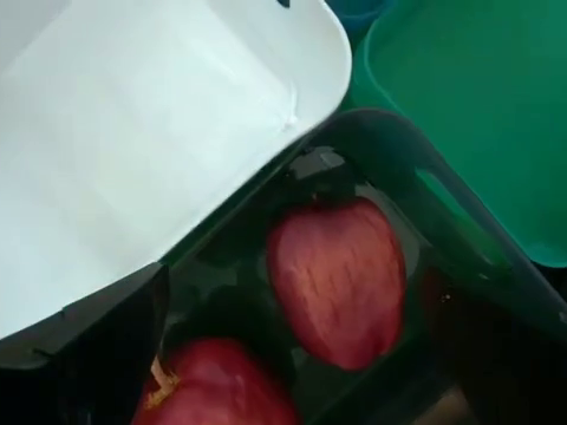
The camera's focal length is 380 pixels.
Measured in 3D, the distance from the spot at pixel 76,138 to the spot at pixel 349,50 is 13.4 cm.
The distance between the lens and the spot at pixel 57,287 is 18.0 cm.
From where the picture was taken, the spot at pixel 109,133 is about 18.2 cm away.
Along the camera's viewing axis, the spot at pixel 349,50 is 15.5 cm out.
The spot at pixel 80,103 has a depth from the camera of 18.0 cm.
